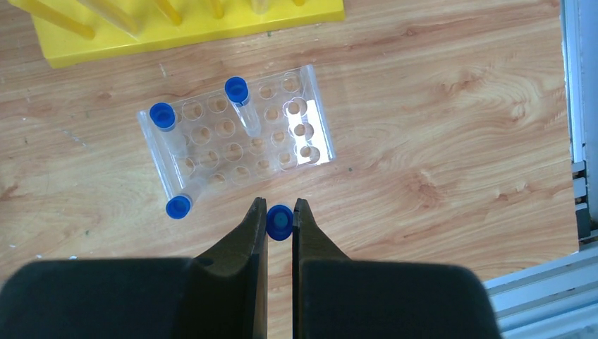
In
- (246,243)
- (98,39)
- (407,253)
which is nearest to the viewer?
(246,243)

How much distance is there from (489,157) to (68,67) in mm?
377

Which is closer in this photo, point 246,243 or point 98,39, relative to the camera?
point 246,243

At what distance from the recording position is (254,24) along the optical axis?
0.24 metres

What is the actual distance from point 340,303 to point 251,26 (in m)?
0.24

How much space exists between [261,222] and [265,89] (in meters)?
0.17

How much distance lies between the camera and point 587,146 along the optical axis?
31.7 cm

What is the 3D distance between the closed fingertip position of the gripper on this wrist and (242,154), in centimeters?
12.2

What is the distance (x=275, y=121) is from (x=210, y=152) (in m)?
0.06

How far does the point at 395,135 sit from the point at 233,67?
15.4cm

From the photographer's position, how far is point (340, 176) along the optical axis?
276 mm

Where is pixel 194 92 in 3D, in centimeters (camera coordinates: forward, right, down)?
(25.0, -8.4, -6.2)

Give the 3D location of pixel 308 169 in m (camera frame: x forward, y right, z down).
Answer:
(0.272, 0.011, 0.001)

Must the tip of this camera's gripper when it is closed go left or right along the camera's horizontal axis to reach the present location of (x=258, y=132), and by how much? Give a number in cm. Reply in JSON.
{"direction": "left", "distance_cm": 2.6}

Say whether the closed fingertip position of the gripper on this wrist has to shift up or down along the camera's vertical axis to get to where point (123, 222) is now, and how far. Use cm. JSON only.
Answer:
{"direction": "down", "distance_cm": 2.7}

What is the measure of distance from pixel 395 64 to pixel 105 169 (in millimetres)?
264

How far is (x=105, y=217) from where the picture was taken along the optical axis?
25.6 cm

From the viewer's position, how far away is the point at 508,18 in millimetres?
273

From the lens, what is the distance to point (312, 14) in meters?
0.24

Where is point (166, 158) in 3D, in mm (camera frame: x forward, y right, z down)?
(254, -109, -8)

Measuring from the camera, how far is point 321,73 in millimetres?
261

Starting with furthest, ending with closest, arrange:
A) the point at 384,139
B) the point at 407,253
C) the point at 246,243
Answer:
the point at 407,253
the point at 384,139
the point at 246,243

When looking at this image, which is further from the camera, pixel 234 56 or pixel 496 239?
pixel 496 239

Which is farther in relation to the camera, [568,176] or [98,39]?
[568,176]

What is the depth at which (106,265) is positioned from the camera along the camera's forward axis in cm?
3.4

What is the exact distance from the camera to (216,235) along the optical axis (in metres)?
0.27

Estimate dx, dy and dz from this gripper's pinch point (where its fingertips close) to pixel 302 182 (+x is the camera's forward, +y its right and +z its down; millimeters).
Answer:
(124, 12, -6)
